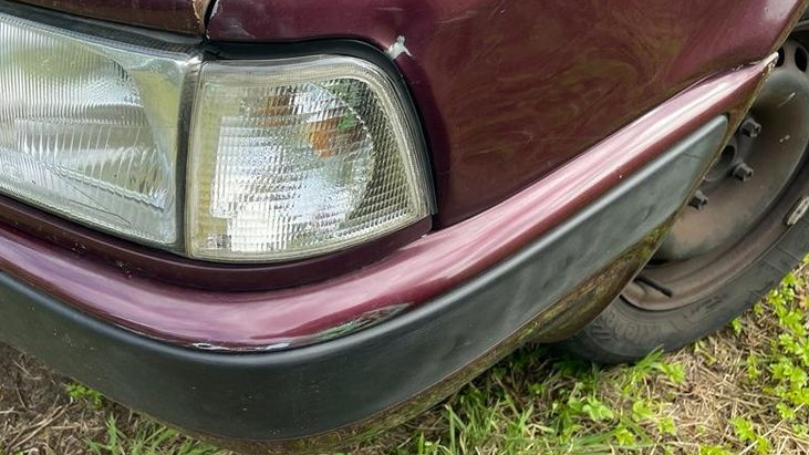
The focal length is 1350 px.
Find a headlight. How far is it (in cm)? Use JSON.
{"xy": [132, 124], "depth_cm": 130.7}
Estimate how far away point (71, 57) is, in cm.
130.5
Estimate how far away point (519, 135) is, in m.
1.36
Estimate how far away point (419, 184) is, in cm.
131.3
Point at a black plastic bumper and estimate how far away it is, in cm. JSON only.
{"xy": [266, 376], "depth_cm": 130.5}
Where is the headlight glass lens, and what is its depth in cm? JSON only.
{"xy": [38, 110], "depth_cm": 136.0}
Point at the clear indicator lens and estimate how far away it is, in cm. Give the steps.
Position in the image: (300, 161)
Opposite edges: (189, 176), (417, 143)
Size in the image = √((417 - 189)² + (176 - 143)²) = 230 px
Actual size ≈ 21.9 cm
Depth = focal length × actual size / size in the image = 1350 × 21.9 / 230 = 128.5 cm
